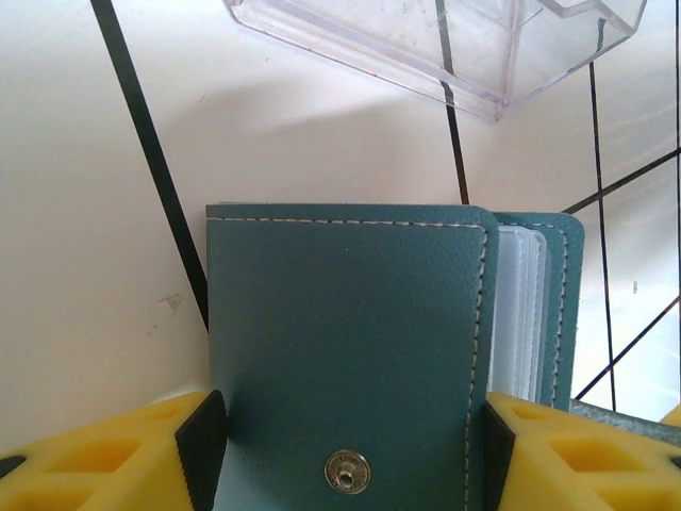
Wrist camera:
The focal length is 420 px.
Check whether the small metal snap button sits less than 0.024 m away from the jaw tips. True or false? true
